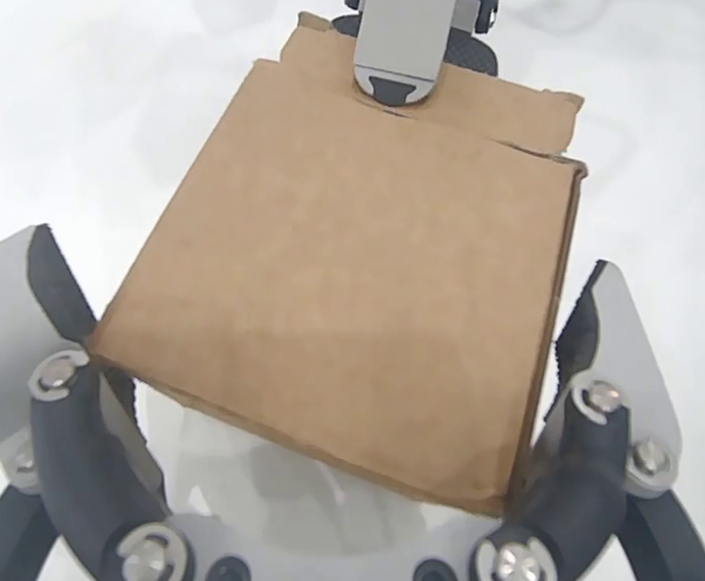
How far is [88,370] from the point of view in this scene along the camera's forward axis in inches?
3.17

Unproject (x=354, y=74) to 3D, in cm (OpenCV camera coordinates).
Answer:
(0.1, -5.3, 11.7)

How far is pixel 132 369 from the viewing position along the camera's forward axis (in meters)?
0.09

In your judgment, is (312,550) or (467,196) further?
(312,550)

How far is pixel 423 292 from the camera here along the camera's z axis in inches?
3.81

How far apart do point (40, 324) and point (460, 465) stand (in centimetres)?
7.6

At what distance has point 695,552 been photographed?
75mm

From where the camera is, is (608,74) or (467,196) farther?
(608,74)

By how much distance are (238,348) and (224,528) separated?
32 mm

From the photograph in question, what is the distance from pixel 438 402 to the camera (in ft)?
0.30

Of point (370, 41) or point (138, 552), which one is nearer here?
point (138, 552)

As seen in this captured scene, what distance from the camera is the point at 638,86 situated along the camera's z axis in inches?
9.07

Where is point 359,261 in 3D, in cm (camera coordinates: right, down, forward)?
(0.1, -0.6, 9.8)

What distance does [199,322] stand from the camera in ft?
0.30

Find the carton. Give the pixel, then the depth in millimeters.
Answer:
(346, 275), 97 millimeters

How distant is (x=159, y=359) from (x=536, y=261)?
0.251ft

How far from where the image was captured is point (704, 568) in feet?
0.24

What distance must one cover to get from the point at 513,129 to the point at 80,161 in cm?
17.2
